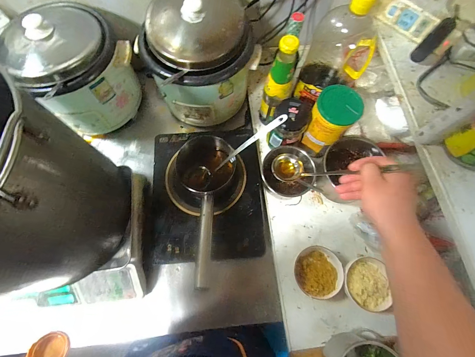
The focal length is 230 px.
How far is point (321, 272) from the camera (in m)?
0.527
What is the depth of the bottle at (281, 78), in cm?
55.8
